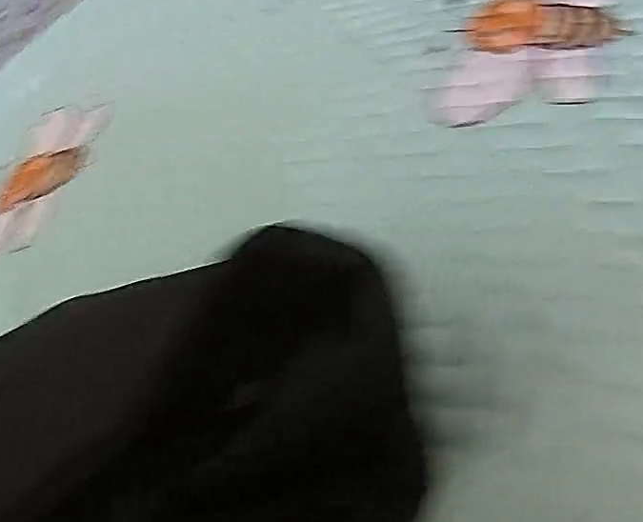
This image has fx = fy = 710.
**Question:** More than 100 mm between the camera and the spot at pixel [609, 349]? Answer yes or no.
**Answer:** yes

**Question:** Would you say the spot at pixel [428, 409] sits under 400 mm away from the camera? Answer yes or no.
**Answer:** yes

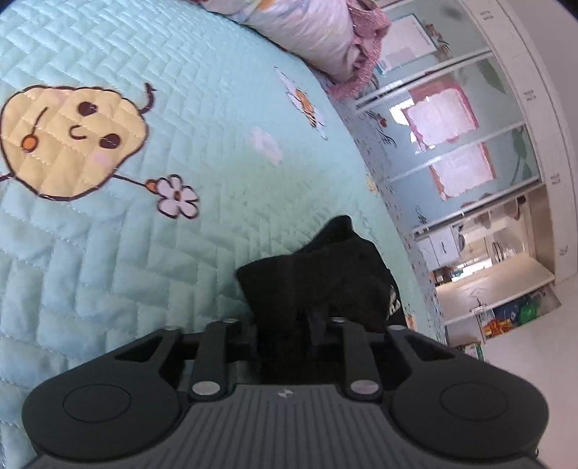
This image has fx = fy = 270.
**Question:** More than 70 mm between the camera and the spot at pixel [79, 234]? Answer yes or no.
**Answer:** yes

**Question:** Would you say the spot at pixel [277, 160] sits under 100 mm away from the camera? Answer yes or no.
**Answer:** no

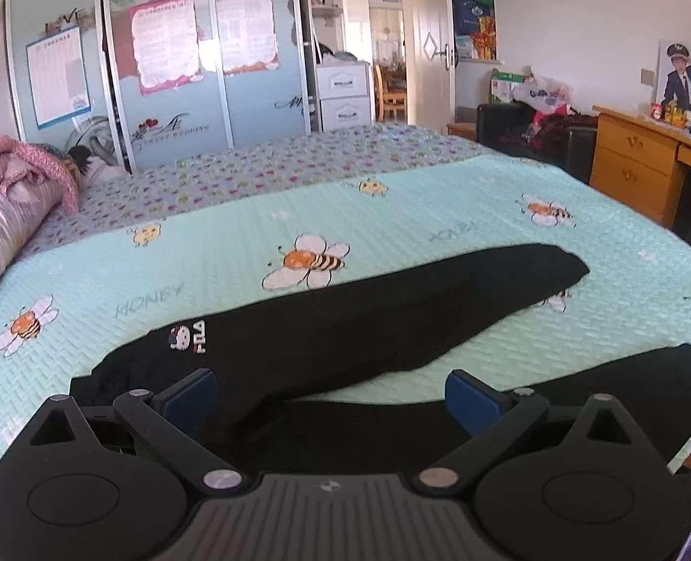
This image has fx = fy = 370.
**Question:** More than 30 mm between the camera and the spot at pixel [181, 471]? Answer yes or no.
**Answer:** yes

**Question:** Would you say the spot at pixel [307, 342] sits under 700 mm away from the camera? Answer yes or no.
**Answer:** yes

